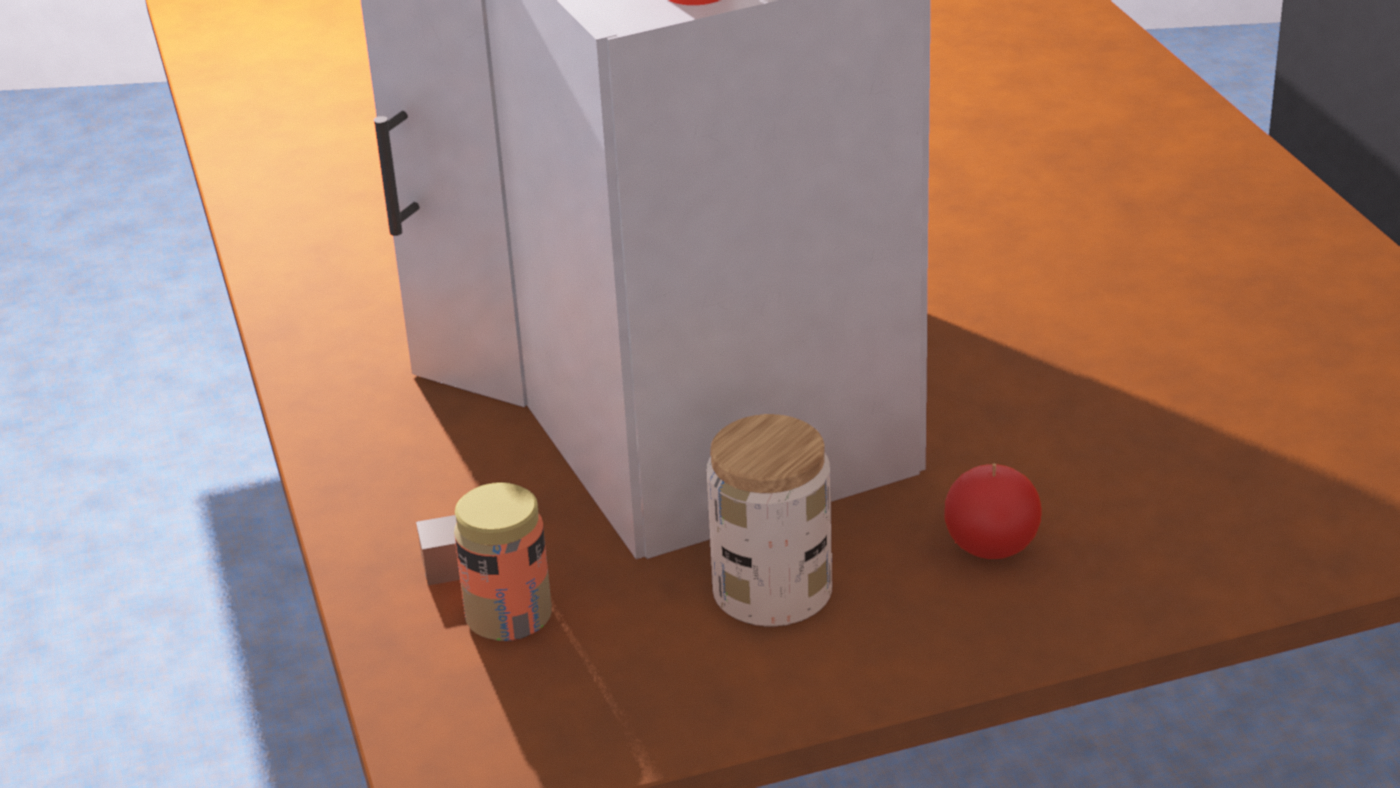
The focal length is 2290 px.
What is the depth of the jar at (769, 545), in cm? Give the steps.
Physical span ≈ 15.7 cm
Opposite edges: (767, 414), (771, 626)
Span in pixels = sqrt((771 - 767)^2 + (626 - 414)^2) = 212 px
Distance = focal length * physical span / span in pixels = 2290 * 15.7 / 212 = 169.6 cm
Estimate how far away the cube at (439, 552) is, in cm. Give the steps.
Physical span ≈ 4.9 cm
Opposite edges: (435, 519), (444, 581)
Span in pixels = sqrt((444 - 435)^2 + (581 - 519)^2) = 63 px
Distance = focal length * physical span / span in pixels = 2290 * 4.9 / 63 = 178.1 cm
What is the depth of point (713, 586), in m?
1.726
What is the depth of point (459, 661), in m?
1.689
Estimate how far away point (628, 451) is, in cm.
172.5
